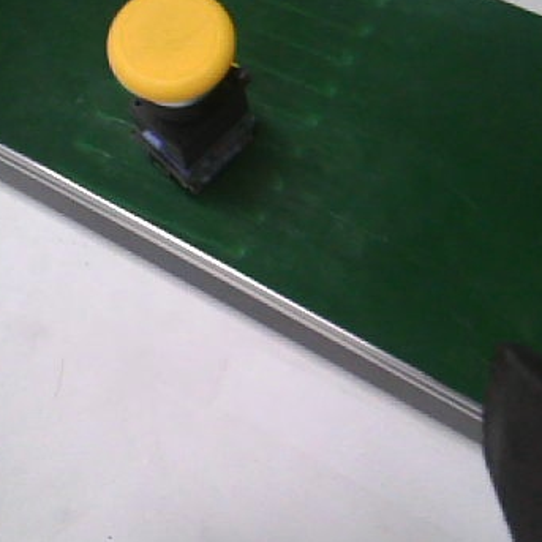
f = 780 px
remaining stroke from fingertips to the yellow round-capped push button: 124mm.
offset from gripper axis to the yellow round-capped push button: Left by 19mm and up by 36mm.
